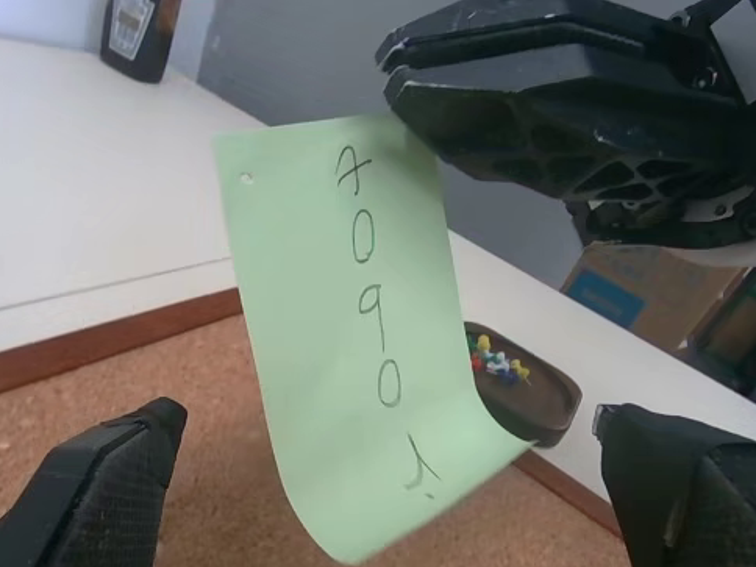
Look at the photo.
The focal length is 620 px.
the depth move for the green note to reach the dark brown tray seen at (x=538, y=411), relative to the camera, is farther
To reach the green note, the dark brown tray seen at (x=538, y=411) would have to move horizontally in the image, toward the left.
